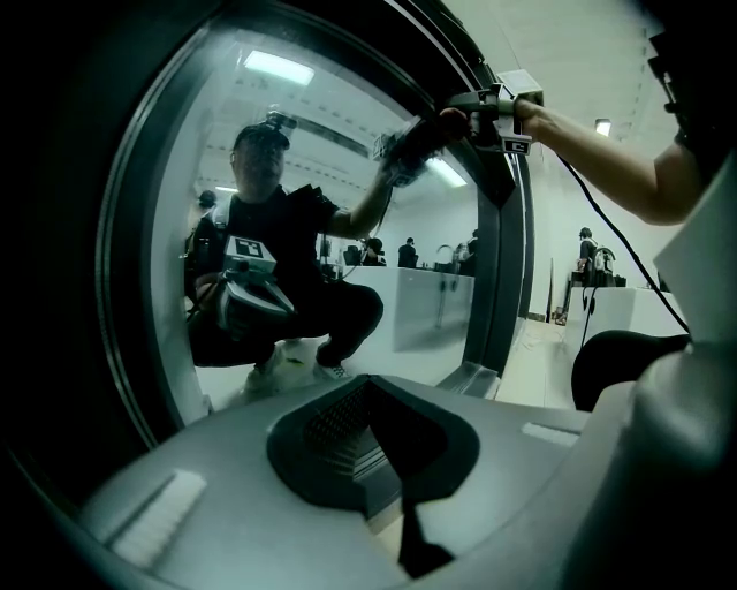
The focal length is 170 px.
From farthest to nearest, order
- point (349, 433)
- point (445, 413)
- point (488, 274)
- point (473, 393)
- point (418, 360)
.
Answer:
point (418, 360)
point (488, 274)
point (473, 393)
point (349, 433)
point (445, 413)

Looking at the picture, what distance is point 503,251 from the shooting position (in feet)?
1.91

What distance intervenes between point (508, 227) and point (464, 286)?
1.28m

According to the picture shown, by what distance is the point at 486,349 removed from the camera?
652mm

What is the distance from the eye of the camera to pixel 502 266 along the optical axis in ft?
1.94

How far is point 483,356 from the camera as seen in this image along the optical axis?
0.66 m

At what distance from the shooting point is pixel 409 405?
7.2cm

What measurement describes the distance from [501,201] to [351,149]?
3.10 meters

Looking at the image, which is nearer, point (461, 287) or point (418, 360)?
point (418, 360)

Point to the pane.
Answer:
(289,232)

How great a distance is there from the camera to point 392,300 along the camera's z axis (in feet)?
3.77

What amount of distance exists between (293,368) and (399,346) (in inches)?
28.60

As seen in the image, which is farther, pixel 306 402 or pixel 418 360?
pixel 418 360

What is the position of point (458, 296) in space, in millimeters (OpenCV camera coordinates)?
(939, 39, 1681)

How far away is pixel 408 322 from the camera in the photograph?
124.0cm

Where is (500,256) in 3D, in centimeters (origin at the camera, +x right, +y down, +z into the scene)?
(53.1, -14.7, 59.5)

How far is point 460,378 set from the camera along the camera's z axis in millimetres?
580

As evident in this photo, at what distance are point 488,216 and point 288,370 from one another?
1.20 metres
